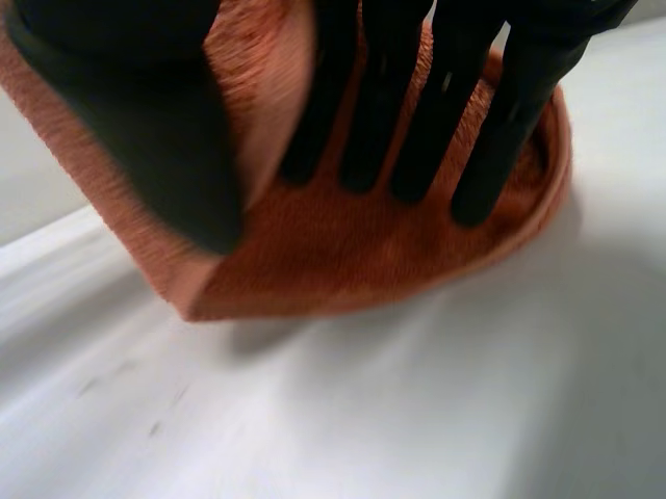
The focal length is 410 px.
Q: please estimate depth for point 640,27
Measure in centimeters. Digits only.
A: 46.3
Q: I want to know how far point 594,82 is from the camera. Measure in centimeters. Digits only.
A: 31.8
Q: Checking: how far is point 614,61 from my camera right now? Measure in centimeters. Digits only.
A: 35.4
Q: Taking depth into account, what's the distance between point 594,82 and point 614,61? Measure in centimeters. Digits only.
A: 6.4
